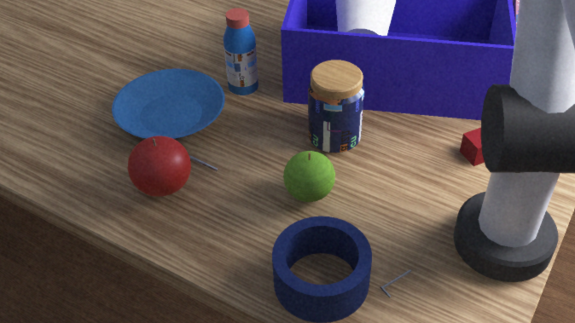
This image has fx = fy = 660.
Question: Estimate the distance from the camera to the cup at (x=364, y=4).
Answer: I'd estimate 91.5 cm.

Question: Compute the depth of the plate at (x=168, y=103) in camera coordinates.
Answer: I'd say 92.6 cm.

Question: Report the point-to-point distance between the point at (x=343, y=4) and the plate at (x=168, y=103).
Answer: I'd say 28.2 cm.

